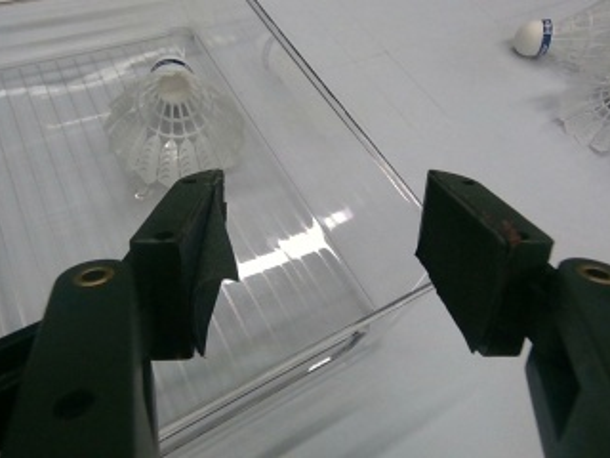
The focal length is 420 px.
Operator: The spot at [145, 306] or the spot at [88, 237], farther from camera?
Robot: The spot at [88, 237] is further away.
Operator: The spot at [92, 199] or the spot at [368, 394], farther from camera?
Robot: The spot at [92, 199] is further away.
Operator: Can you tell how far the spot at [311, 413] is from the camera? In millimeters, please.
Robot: It's roughly 175 mm from the lens.
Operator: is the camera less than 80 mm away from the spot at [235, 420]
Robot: Nope
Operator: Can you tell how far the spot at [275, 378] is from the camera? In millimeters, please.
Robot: It's 180 mm away.
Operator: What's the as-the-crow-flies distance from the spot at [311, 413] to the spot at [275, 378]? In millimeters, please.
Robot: ~21 mm
